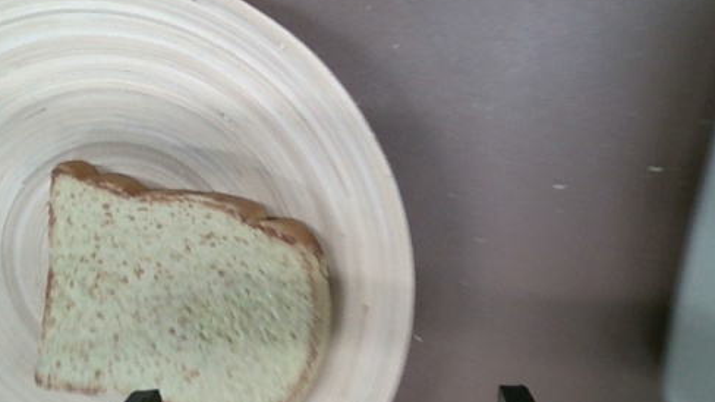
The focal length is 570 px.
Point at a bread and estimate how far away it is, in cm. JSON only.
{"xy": [175, 292], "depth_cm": 27.7}
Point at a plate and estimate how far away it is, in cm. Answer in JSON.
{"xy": [320, 219], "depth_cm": 27.3}
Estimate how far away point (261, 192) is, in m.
0.280
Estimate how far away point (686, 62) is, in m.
0.275
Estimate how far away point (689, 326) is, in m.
0.271
